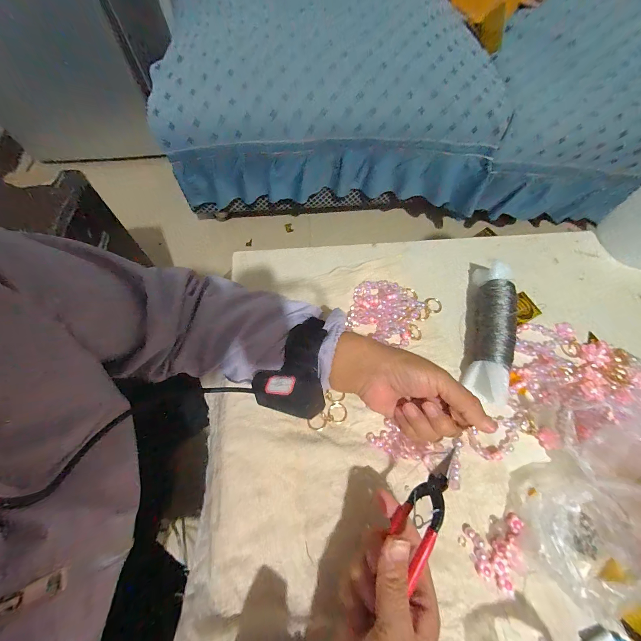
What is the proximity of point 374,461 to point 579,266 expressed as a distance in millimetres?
412

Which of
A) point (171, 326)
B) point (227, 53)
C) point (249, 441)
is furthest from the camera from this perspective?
point (227, 53)

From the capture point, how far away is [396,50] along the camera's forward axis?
692 millimetres

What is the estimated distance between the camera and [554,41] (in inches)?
30.84

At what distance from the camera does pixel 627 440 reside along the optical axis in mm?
260

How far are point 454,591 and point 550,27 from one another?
1.326 meters

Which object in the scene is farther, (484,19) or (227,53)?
(484,19)

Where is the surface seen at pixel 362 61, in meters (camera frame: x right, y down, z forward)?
(0.104, -0.648, 0.705)

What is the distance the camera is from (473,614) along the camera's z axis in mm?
263

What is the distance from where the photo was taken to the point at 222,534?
0.935 feet

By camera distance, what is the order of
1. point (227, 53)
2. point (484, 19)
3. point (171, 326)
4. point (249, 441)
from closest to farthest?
point (171, 326) < point (249, 441) < point (227, 53) < point (484, 19)

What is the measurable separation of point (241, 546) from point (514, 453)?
31.2cm

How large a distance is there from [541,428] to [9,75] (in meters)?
1.500

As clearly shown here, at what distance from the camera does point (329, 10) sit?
755mm

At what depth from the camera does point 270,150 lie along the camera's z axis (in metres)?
0.756

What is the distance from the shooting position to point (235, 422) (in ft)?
1.071

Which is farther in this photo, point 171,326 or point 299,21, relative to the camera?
point 299,21

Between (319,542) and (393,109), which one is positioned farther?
(393,109)

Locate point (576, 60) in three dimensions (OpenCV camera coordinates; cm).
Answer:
(68.3, -69.5, 75.4)

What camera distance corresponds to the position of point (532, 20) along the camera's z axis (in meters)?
0.829

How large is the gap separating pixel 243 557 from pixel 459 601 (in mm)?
210

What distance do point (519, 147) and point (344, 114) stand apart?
1.564ft

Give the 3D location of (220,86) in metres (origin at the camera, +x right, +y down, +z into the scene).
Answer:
(-0.227, -0.532, 0.641)
